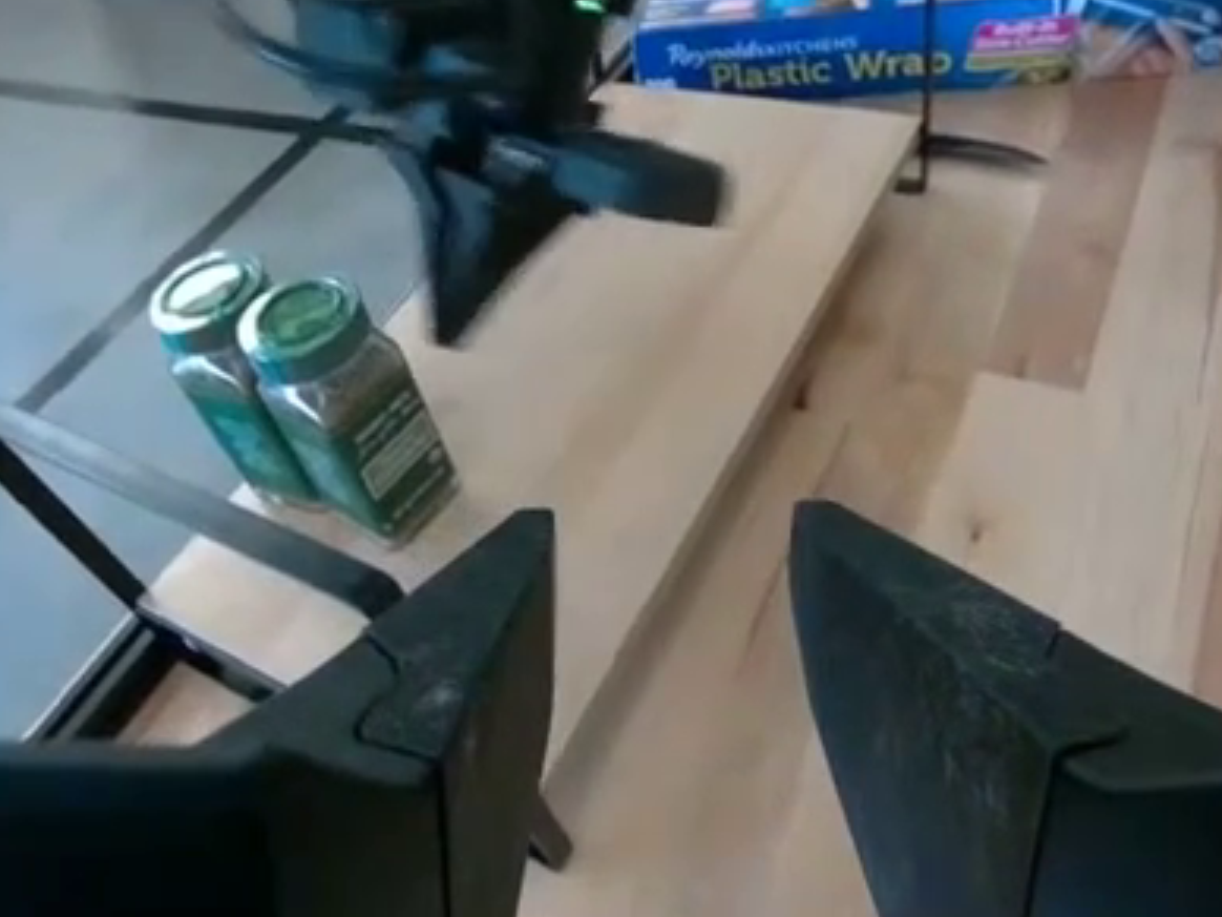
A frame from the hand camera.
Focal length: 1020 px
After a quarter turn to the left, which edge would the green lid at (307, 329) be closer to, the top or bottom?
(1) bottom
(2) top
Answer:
(1)
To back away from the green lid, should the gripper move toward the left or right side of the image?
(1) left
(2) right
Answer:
(2)
